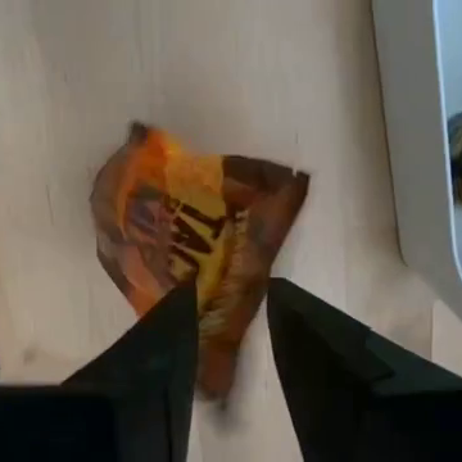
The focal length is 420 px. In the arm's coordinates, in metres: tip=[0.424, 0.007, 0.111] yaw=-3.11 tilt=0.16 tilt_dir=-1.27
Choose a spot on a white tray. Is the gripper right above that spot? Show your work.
White tray: pixel (461, 63)
Where the gripper would land: (225, 279)
Gap right in the picture ≈ 0.113 m
Gap up in the picture ≈ 0.077 m
Picture right, in the arm's axes = (cos(yaw), sin(yaw)) = (cos(-3.11), sin(-3.11)) = (-1.000, -0.032)
Picture up, in the arm's axes = (-sin(yaw), cos(yaw)) = (0.032, -1.000)
Move = gap right × picture right + gap up × picture up = 0.113 × (-1.000, -0.032) + 0.077 × (0.032, -1.000) = (-0.111, -0.081) m
New position = tip + move = (0.424, 0.007) + (-0.111, -0.081) = (0.313, -0.074) m
Length of the move = √((-0.111)² + (-0.081)²) = 0.137 m
Lined up (within 0.02 m)? 0.137 ≥ 0.02, so no
